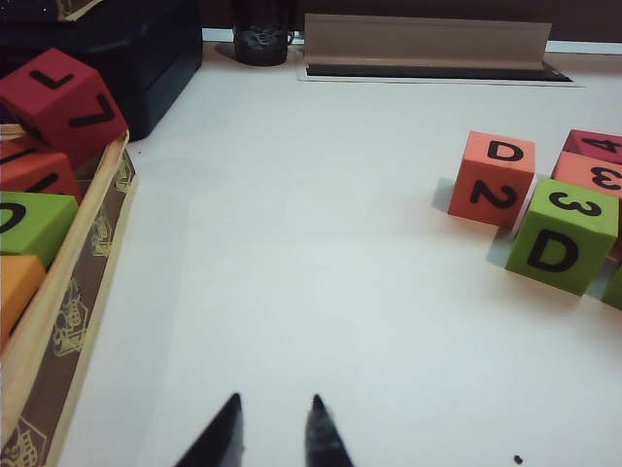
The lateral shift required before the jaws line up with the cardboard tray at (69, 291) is 11 cm to the left.
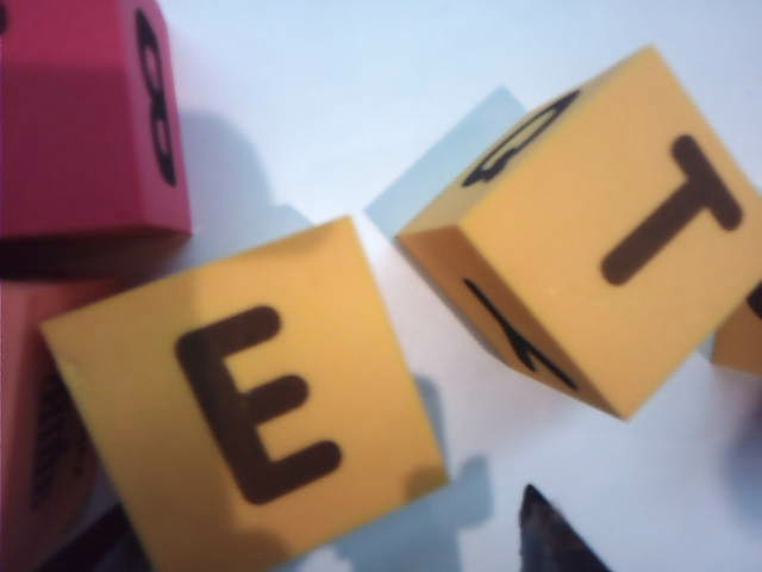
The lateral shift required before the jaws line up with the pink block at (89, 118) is 4 cm to the left.
